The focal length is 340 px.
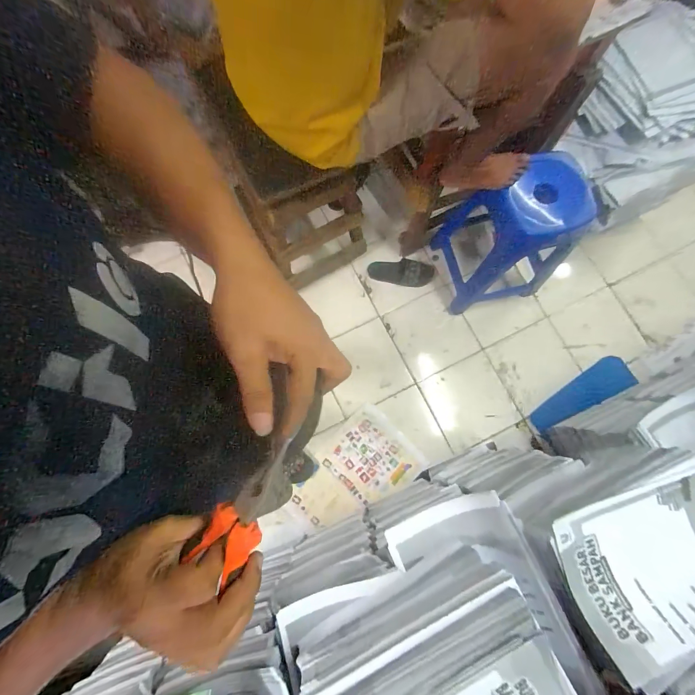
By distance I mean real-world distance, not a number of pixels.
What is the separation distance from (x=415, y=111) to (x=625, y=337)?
1288 millimetres

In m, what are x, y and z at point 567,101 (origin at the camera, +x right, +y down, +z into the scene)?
(0.596, -0.668, 0.913)

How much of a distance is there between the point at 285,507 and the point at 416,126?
3.806ft

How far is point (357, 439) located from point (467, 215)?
94.2 cm

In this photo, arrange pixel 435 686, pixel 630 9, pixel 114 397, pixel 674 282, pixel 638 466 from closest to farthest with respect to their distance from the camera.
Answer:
pixel 114 397
pixel 435 686
pixel 638 466
pixel 630 9
pixel 674 282

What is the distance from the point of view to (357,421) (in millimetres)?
1237

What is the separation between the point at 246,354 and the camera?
0.22m

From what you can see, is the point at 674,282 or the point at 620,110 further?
the point at 674,282

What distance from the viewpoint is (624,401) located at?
113.9 centimetres

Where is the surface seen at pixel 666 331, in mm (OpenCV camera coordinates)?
(1259, -62, 1328)

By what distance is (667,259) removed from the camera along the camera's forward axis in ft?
4.50

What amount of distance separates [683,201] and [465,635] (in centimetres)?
183.5

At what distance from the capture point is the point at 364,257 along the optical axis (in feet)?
4.41

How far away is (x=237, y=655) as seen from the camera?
0.57 metres

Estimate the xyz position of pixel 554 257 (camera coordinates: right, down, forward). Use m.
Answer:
(0.720, -0.312, 1.171)

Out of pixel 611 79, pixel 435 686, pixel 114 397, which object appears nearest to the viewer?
pixel 114 397

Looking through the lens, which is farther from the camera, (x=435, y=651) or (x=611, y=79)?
(x=611, y=79)

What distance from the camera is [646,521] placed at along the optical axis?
58.0 centimetres

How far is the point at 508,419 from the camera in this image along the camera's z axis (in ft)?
4.10

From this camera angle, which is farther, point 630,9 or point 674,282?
point 674,282

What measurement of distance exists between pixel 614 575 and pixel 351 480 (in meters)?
0.79

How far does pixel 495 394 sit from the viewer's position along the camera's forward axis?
1.27 m

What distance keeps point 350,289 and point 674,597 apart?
1139 millimetres
